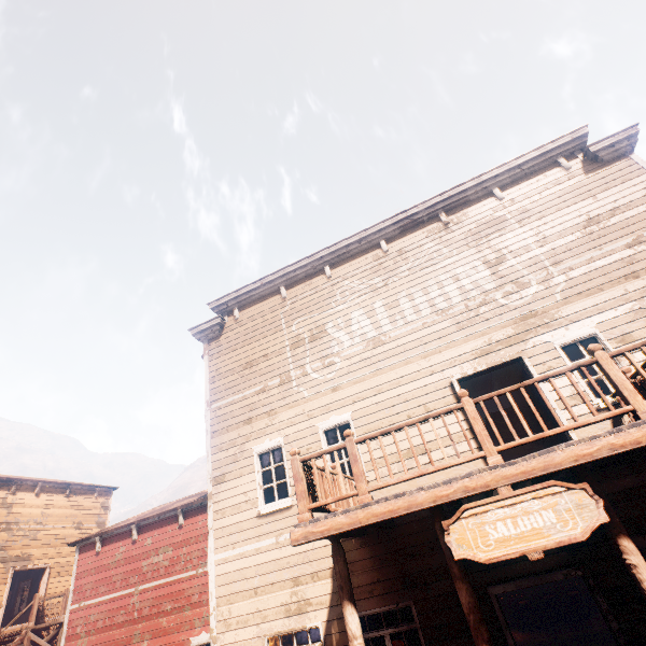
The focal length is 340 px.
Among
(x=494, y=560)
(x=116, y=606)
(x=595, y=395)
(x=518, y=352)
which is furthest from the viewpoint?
(x=595, y=395)

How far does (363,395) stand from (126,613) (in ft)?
37.8

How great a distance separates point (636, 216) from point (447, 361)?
591 cm

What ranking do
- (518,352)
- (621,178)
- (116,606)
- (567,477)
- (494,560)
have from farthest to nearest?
(116,606) > (621,178) > (518,352) > (567,477) > (494,560)

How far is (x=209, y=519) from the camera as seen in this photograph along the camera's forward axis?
29.9ft

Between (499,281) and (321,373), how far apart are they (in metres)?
5.42

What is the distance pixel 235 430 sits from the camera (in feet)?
33.2

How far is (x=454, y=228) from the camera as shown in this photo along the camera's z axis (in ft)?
34.3

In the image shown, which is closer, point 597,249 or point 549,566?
point 549,566

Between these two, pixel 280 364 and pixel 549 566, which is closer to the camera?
pixel 549 566

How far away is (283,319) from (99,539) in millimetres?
11514

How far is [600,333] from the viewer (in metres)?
7.60

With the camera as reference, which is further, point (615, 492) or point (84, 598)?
point (84, 598)

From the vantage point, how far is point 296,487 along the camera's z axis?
546cm

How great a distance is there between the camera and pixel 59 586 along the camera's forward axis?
17.6m

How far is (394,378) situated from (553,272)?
481 centimetres

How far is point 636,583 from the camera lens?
12.9 ft

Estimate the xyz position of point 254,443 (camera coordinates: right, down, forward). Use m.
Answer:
(-1.93, 3.37, 9.67)

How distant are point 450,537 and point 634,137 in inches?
453

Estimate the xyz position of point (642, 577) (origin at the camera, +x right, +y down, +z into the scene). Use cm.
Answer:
(365, 292, 389)

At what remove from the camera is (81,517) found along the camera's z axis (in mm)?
19779

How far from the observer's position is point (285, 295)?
38.6ft

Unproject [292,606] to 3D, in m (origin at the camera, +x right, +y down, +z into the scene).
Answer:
(-0.67, 6.18, 7.47)
